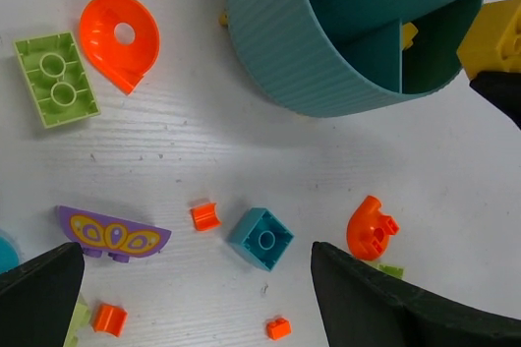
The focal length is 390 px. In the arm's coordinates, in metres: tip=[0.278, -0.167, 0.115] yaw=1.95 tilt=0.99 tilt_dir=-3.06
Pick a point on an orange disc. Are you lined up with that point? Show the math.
Orange disc: pixel (124, 63)
Spot straight below the gripper: (144, 241)
Offset right in the picture ≈ -0.008 m
Offset up in the picture ≈ 0.109 m
Picture right, in the arm's axes = (cos(yaw), sin(yaw)) = (cos(1.95), sin(1.95)) = (-0.370, 0.929)
Picture up, in the arm's axes = (-sin(yaw), cos(yaw)) = (-0.929, -0.370)
Move = offset right × picture right + offset up × picture up = -0.008 × (-0.370, 0.929) + 0.109 × (-0.929, -0.370) = (-0.098, -0.048) m
Target = tip + move = (0.278, -0.167) + (-0.098, -0.048) = (0.180, -0.215) m
Length of the move = √((-0.098)² + (-0.048)²) = 0.109 m
Lined up (within 0.02 m)? 0.109 ≥ 0.02, so no
